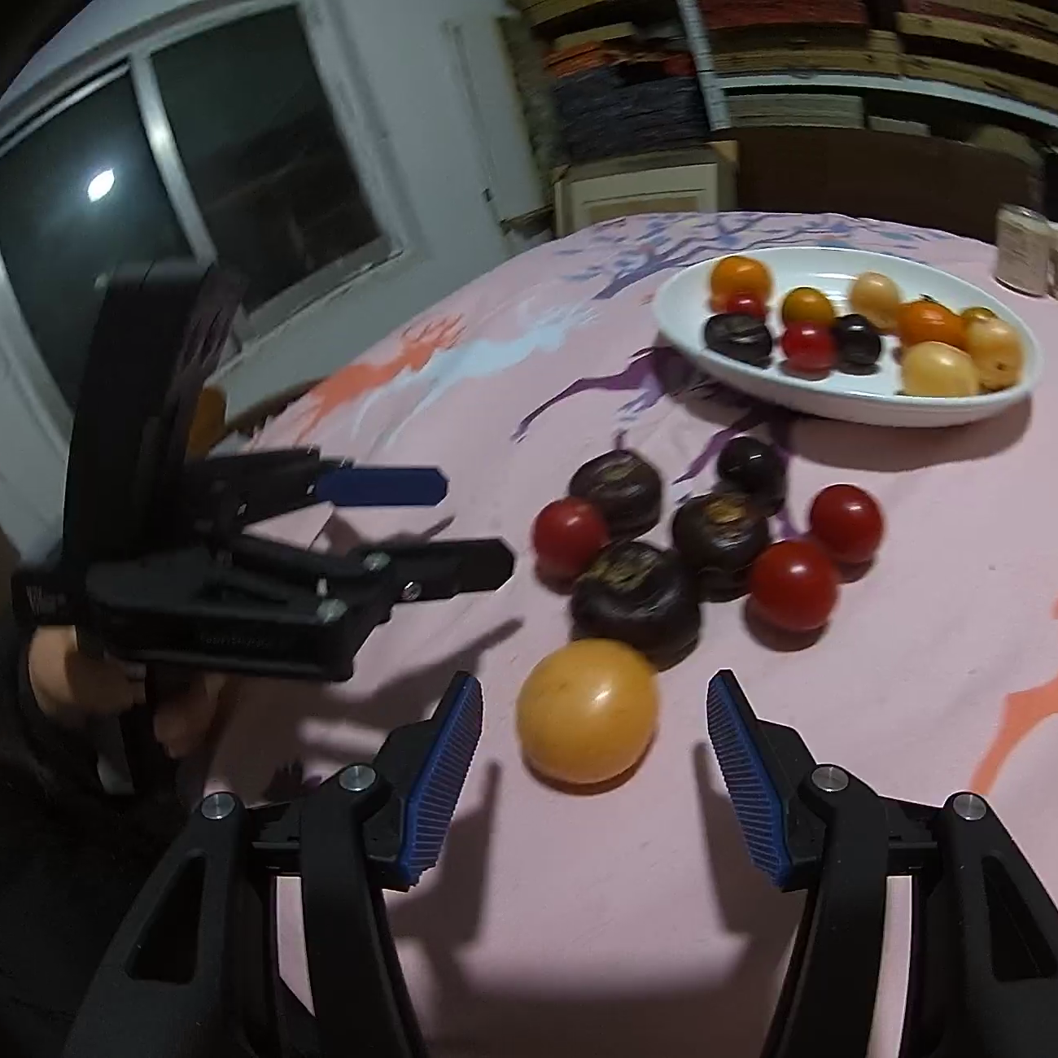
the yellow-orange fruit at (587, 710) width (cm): 4.1
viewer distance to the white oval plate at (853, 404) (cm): 19.0
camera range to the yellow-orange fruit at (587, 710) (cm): 12.9
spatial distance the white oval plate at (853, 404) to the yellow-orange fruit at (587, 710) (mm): 168
